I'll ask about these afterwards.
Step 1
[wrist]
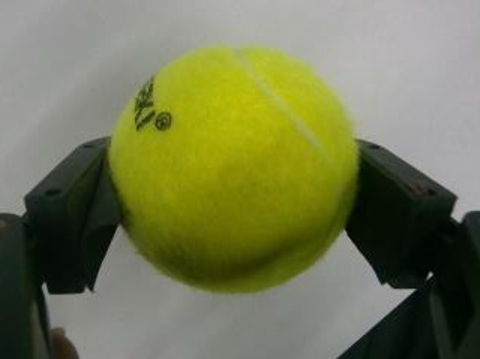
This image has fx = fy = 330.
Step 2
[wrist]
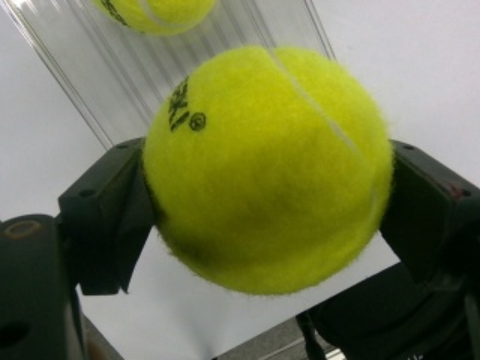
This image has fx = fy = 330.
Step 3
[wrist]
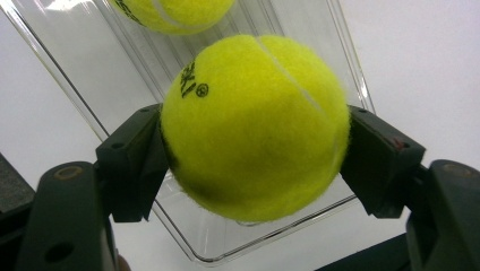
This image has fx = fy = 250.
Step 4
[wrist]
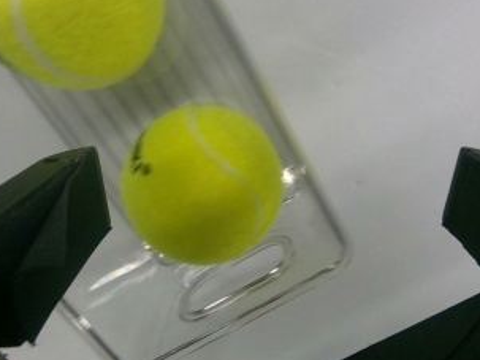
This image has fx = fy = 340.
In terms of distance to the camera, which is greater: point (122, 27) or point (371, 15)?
Point (371, 15).

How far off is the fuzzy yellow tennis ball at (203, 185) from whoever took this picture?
Approximately 11.4 centimeters.

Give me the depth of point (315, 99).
Approximately 17.4 centimeters.

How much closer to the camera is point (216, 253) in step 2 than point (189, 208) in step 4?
3.5 centimeters.

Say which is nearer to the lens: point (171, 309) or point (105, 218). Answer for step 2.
Point (105, 218).

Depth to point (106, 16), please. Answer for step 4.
Approximately 10.7 centimeters.

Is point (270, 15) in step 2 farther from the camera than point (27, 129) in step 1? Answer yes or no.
Yes.

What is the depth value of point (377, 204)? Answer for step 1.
Approximately 8.9 centimeters.

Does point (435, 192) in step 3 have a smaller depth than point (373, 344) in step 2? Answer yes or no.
Yes.

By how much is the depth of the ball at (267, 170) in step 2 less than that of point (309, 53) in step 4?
9.8 centimeters.

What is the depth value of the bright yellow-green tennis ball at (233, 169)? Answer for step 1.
Approximately 5.9 centimeters.

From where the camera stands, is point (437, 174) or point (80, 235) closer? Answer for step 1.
Point (80, 235).

